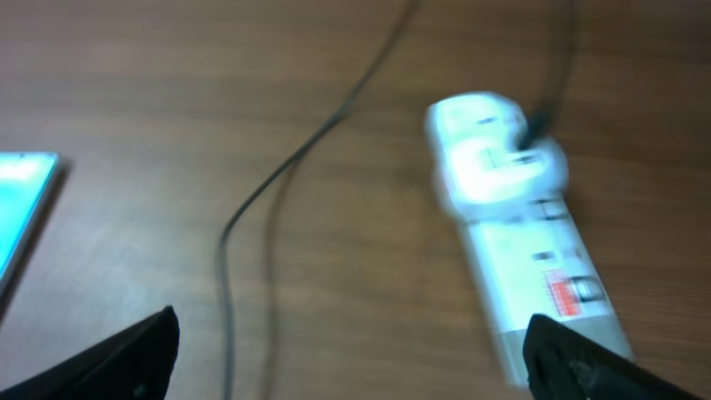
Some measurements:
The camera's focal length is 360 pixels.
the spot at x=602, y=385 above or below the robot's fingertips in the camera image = below
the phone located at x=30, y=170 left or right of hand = left
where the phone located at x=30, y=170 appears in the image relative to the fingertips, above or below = above
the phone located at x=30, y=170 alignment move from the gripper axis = left by 26 cm; down by 3 cm
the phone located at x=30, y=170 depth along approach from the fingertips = 20 cm
